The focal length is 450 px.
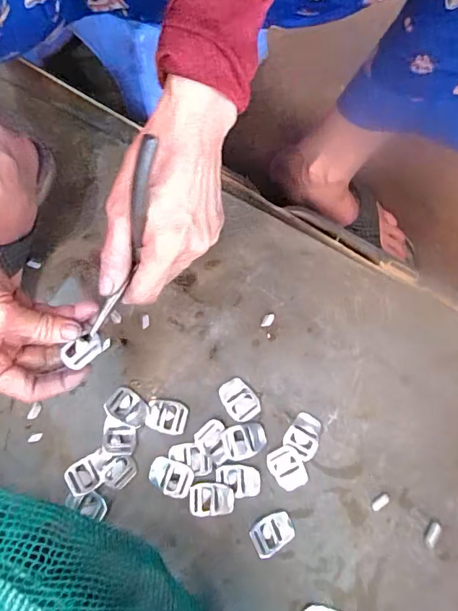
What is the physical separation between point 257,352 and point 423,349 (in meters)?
0.163

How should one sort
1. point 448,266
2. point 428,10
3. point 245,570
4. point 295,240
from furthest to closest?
point 448,266 > point 295,240 > point 245,570 > point 428,10

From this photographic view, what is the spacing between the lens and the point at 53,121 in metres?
0.490

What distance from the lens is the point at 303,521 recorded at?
0.406 meters

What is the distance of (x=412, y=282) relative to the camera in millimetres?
463

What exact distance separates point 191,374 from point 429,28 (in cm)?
34.6

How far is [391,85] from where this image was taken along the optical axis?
1.311 feet

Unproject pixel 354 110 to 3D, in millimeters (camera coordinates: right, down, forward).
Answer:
(122, -190, 442)

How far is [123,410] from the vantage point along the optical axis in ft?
1.367

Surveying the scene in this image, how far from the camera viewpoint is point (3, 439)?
42.0 centimetres

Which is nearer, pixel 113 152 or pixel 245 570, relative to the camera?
pixel 245 570

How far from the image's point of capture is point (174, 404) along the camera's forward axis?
0.419m

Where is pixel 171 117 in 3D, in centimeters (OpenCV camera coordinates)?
(-3.4, -11.1, 26.7)

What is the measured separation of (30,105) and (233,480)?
1.445 ft

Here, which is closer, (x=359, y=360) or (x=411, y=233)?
(x=359, y=360)

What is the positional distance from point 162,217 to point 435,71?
0.877ft

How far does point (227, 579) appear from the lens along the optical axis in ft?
1.287

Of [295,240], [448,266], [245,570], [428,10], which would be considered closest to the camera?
[428,10]

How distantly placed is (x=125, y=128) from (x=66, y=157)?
0.070 meters

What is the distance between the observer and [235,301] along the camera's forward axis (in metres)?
0.444

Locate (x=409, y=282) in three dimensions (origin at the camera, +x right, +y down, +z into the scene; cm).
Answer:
(18.4, -2.3, 46.1)

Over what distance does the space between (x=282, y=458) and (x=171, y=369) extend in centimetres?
13.0

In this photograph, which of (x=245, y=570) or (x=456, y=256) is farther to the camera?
(x=456, y=256)
